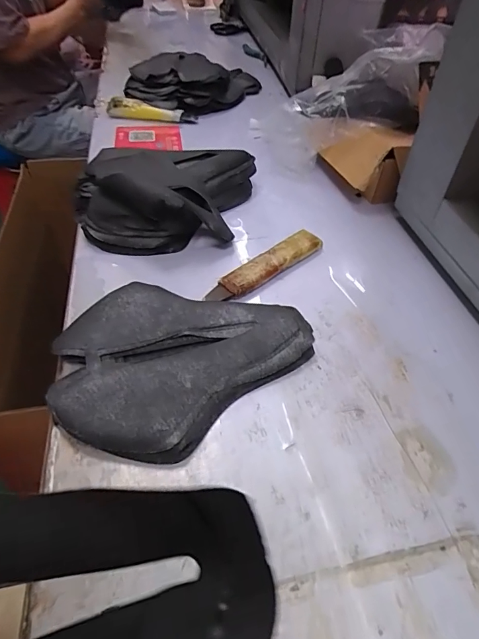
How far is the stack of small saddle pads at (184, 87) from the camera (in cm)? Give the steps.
Edge pixels: (133, 65), (258, 94)
Real size ≈ 28.4 cm
Apparent size = sqrt((258 - 133)^2 + (94 - 65)^2) = 128 px
Focal length ≈ 410 px
Depth = focal length * real size / apparent size = 410 * 28.4 / 128 = 91.0 cm
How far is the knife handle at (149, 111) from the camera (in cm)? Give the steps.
Edge pixels: (106, 105), (183, 113)
Real size ≈ 15.3 cm
Apparent size = sqrt((183 - 106)^2 + (113 - 105)^2) = 77 px
Depth = focal length * real size / apparent size = 410 * 15.3 / 77 = 81.5 cm
